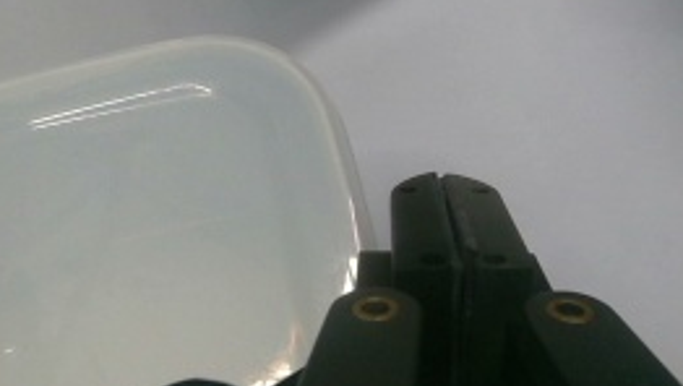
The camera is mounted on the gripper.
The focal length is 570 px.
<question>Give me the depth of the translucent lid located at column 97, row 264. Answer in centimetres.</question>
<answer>approx. 17.0 cm</answer>
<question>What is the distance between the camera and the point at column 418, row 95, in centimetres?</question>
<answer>approx. 17.9 cm</answer>
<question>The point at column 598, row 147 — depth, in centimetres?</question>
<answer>approx. 16.1 cm</answer>
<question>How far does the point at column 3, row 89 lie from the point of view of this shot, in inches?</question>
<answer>approx. 8.1 in</answer>
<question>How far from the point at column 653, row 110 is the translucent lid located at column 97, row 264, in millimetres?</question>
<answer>approx. 170 mm</answer>
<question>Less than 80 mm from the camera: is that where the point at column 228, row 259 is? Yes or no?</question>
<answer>no</answer>
